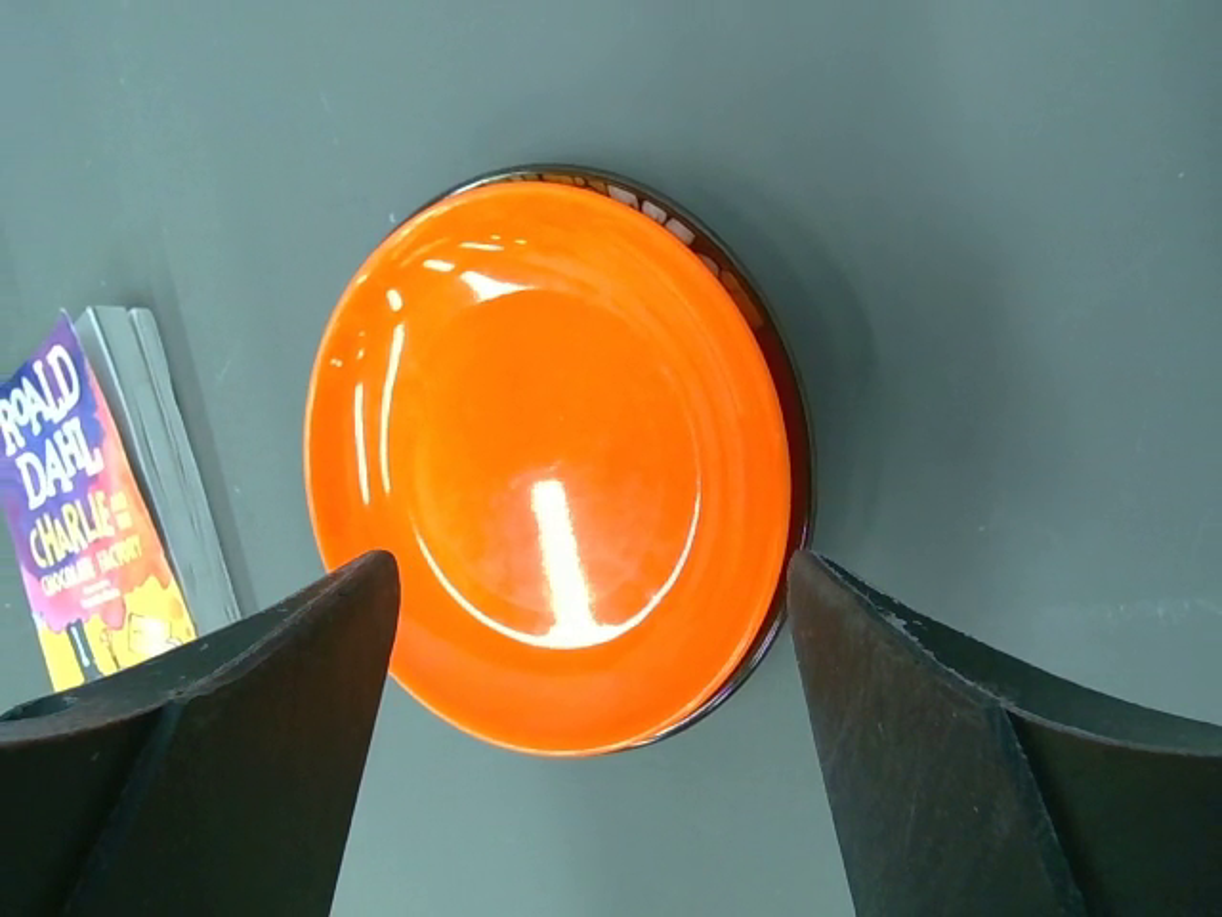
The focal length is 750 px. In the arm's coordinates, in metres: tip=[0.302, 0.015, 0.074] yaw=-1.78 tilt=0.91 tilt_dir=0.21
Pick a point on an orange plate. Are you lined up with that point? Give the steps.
Orange plate: pixel (545, 419)
Going straight down, the gripper lands at: (671, 537)
Offset right in the image ≈ -0.037 m
Offset up in the image ≈ 0.029 m
Image right, in the arm's axes = (cos(yaw), sin(yaw)) = (cos(-1.78), sin(-1.78)) = (-0.208, -0.978)
Image up, in the arm's axes = (-sin(yaw), cos(yaw)) = (0.978, -0.208)
Move = offset right × image right + offset up × image up = -0.037 × (-0.208, -0.978) + 0.029 × (0.978, -0.208) = (0.036, 0.030) m
New position = tip + move = (0.302, 0.015) + (0.036, 0.030) = (0.338, 0.045) m
Distance to move = √(0.036² + 0.030²) = 0.047 m
Lined up (within 0.02 m)? 0.047 ≥ 0.02, so no
